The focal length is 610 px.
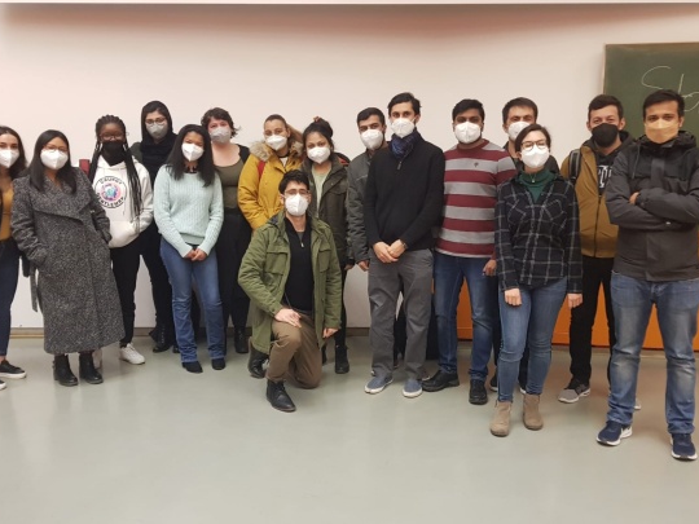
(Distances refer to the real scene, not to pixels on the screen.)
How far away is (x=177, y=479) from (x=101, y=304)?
1.42 meters

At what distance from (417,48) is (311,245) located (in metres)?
1.86

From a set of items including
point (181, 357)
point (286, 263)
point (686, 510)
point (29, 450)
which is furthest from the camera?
point (181, 357)

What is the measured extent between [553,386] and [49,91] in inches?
154

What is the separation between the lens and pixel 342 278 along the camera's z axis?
3615mm

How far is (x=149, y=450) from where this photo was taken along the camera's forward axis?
2721 mm

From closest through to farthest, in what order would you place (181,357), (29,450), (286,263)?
(29,450) → (286,263) → (181,357)

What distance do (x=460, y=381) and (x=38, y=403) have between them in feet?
7.74

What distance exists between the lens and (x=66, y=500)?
2.32 metres

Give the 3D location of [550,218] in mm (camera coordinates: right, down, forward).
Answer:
(908, -199, 2752)

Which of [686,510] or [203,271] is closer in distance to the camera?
[686,510]

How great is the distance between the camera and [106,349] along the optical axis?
415cm

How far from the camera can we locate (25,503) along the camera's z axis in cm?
230

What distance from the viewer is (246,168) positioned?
12.1 ft

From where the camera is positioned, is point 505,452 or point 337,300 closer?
point 505,452

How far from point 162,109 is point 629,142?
8.80 ft

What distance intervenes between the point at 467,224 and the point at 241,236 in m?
1.48

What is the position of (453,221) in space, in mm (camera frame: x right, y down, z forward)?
(545, -210, 3188)

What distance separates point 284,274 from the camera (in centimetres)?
322

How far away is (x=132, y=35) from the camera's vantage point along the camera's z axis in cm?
428

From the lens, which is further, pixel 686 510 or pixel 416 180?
pixel 416 180

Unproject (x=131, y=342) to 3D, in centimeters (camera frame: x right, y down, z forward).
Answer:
(-145, 53, 402)

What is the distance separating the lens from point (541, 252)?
2.78m
